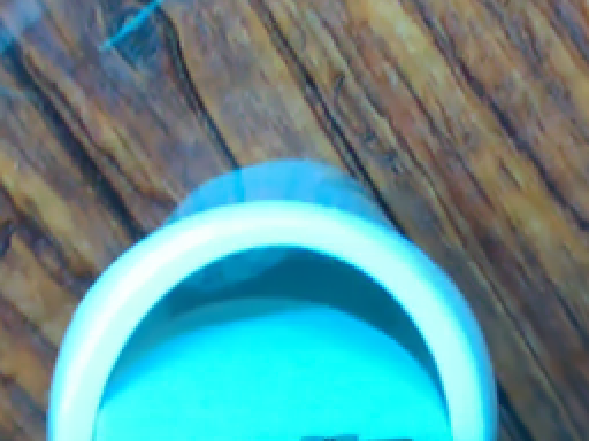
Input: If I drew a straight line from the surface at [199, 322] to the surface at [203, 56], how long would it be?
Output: 158 millimetres
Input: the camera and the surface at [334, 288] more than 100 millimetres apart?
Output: Yes
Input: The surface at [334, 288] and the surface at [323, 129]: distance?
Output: 143 millimetres
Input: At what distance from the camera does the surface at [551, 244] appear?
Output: 443 millimetres
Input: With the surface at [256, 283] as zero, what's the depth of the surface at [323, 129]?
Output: 132 millimetres
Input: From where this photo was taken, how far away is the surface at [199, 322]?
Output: 297 millimetres
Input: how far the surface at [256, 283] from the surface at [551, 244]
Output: 189 millimetres
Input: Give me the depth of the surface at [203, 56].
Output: 422 millimetres
